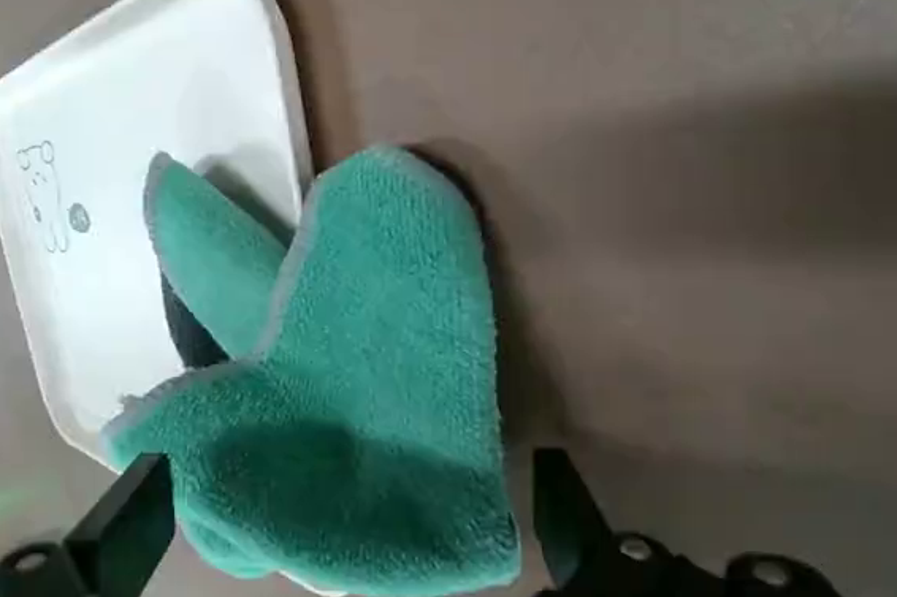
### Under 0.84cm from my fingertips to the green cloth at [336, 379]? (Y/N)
N

